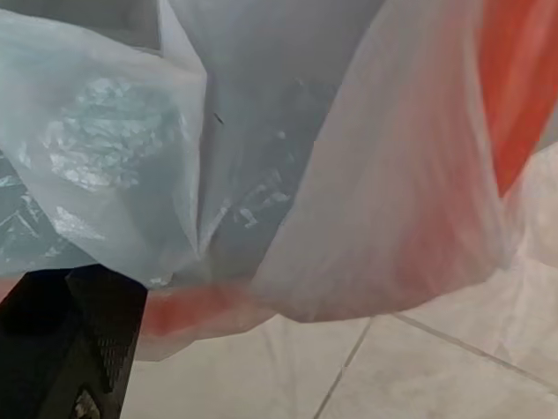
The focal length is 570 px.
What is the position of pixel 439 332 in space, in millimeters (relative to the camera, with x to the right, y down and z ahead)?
(109, 83, 379)

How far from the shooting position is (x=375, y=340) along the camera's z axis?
1.260ft

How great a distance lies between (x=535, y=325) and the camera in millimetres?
372

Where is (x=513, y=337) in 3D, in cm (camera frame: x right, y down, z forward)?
(16.1, 8.8, 37.6)

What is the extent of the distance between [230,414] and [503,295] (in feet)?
0.669

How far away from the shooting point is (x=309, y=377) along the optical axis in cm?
39.2

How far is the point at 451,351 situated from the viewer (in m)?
0.382

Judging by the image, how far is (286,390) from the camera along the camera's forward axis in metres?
0.395

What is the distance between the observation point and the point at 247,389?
0.397 metres

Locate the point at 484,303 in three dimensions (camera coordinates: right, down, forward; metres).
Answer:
(0.138, 0.063, 0.371)

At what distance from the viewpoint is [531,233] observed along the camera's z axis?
1.165 ft

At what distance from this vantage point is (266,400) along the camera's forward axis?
39.8 cm

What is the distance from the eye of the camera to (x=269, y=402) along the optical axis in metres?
0.398
